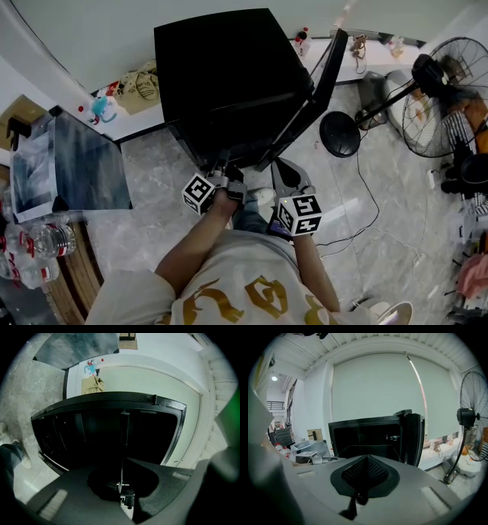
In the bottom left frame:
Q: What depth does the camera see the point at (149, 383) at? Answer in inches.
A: Approximately 21.5 in
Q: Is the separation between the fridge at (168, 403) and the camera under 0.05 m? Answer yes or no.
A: No
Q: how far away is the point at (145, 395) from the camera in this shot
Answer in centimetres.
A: Approximately 9.7 cm
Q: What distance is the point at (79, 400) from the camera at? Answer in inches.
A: Approximately 4.3 in
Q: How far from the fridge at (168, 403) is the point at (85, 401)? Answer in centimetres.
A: Approximately 18.8 cm
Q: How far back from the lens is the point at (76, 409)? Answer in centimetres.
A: Approximately 12.6 cm
